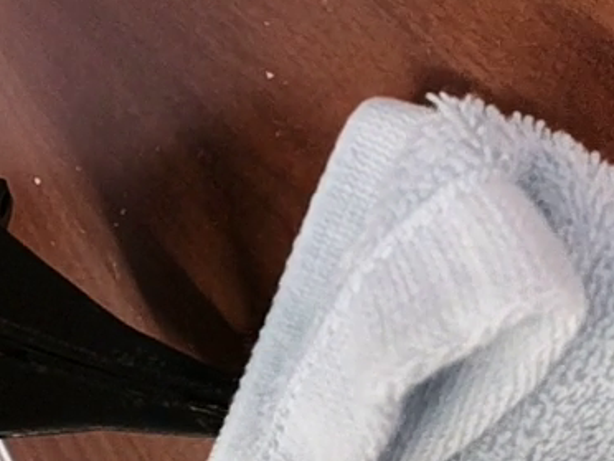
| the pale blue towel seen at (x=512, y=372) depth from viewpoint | 0.071 m. |
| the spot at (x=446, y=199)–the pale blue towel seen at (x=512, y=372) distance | 0.025 m. |
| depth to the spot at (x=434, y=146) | 0.080 m. |
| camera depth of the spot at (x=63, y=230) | 0.180 m. |
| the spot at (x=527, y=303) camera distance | 0.067 m. |
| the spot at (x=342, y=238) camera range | 0.091 m. |
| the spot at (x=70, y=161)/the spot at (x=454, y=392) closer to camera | The spot at (x=454, y=392). |
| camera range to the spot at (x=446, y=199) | 0.075 m. |
